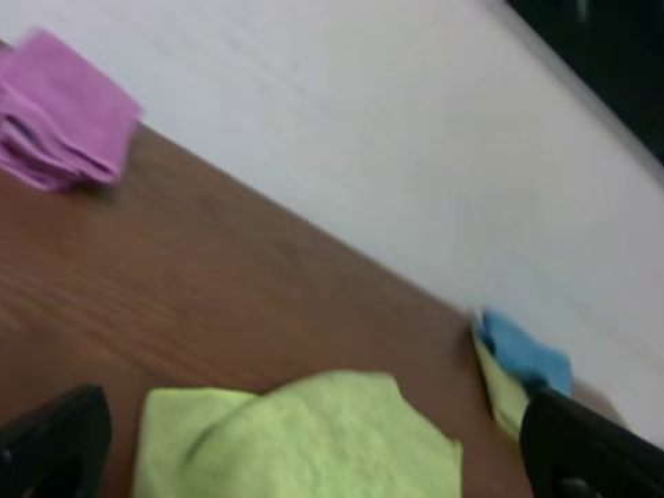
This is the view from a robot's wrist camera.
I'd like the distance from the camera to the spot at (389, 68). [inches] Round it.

approx. 23in

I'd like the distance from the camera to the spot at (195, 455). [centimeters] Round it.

approx. 27cm

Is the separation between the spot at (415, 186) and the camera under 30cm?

nope

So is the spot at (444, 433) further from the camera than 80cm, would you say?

nope

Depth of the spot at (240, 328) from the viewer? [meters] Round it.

approx. 0.40m

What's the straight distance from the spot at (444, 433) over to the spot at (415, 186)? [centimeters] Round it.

approx. 35cm

